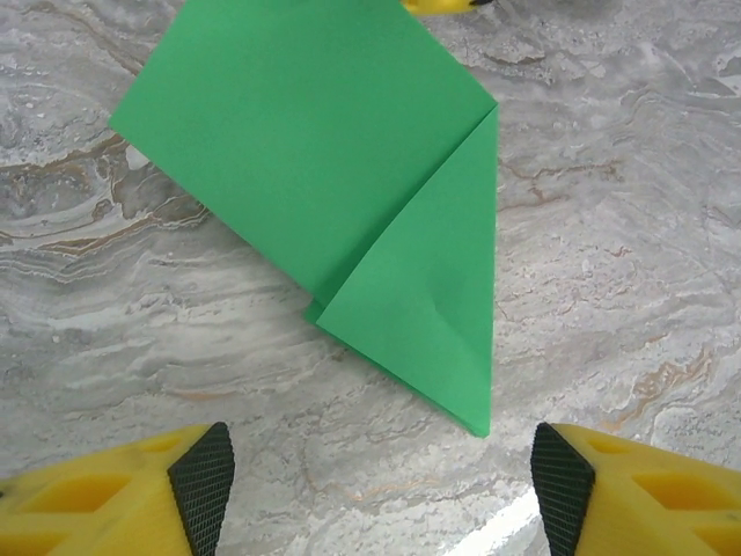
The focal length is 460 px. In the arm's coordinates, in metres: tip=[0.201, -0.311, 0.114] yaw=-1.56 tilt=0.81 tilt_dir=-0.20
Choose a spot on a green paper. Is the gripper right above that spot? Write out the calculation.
Green paper: at (320, 122)
Spot straight below the gripper: (331, 444)
Offset right in the image: about -0.014 m
Offset up in the image: about 0.099 m
Image right, in the arm's axes = (cos(yaw), sin(yaw)) = (cos(-1.56), sin(-1.56)) = (0.011, -1.000)
Image up, in the arm's axes = (-sin(yaw), cos(yaw)) = (1.000, 0.011)
Move = offset right * image right + offset up * image up = -0.014 * (0.011, -1.000) + 0.099 * (1.000, 0.011) = (0.099, 0.015) m
Target = tip + move = (0.201, -0.311) + (0.099, 0.015) = (0.300, -0.296) m
Distance to move = sqrt(0.099^2 + 0.015^2) = 0.100 m
Lined up (within 0.02 m)? 0.100 >= 0.02, so no
